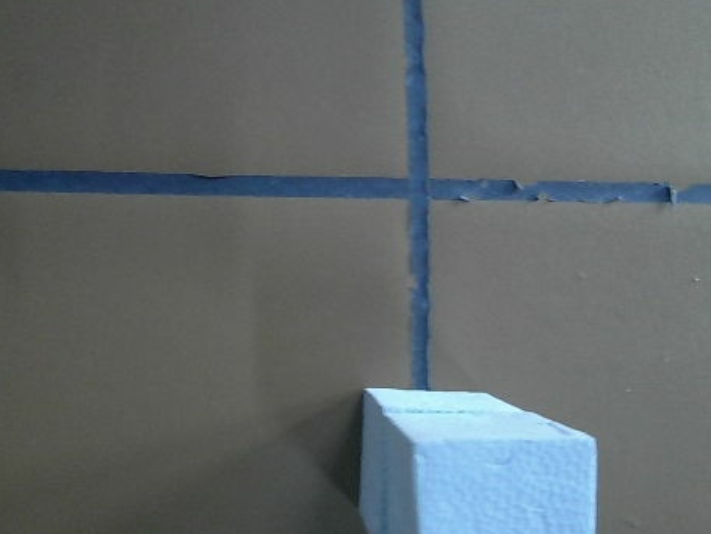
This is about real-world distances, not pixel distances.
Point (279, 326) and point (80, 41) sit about 16 centimetres from each other.
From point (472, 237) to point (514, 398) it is 8 centimetres.
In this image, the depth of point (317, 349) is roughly 34 centimetres.
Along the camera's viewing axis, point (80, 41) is 34 centimetres out.
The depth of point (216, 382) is 34 centimetres.
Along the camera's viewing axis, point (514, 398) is 35 centimetres out.
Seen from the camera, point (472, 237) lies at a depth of 35 centimetres.
